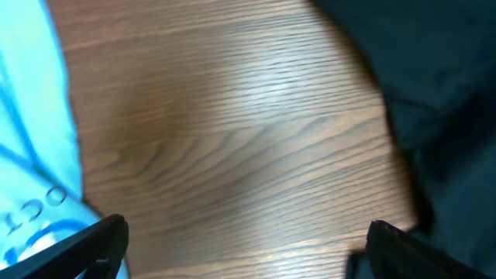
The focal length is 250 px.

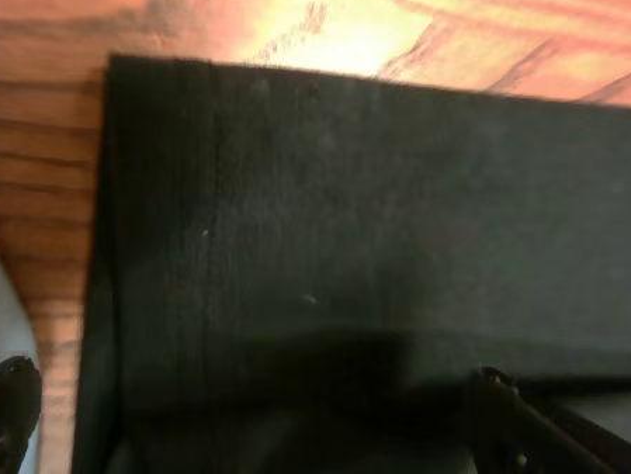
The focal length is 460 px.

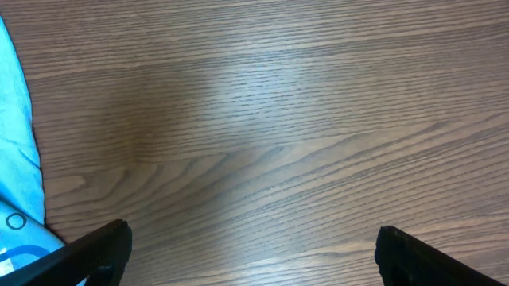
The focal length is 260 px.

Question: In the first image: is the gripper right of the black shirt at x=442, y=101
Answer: no

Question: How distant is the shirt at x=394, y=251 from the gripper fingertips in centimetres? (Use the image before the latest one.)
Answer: 4.9 centimetres

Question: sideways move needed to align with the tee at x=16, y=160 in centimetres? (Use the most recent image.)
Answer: 20.3 centimetres to the left

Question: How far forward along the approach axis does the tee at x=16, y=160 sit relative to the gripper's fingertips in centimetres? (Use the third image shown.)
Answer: 11.8 centimetres

